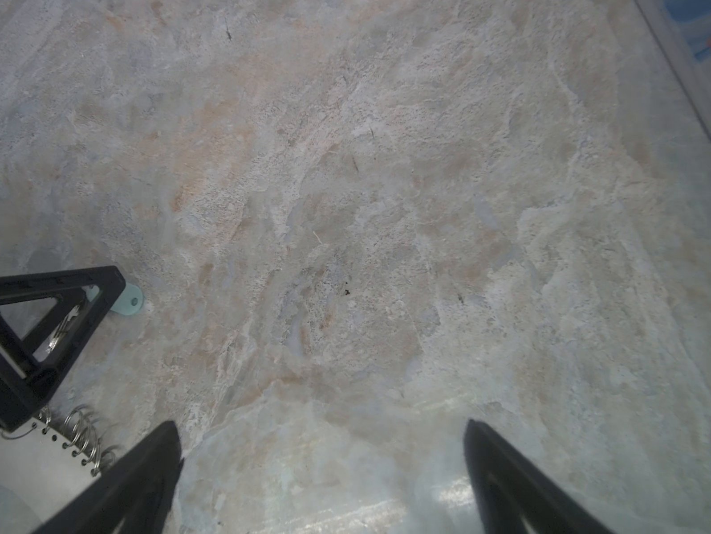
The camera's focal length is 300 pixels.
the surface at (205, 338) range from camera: 21.6 cm.
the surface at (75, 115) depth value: 25.1 cm.
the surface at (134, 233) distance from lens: 23.1 cm.
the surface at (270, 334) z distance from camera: 21.6 cm.
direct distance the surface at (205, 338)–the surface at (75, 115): 23.4 cm.
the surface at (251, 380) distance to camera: 21.1 cm.
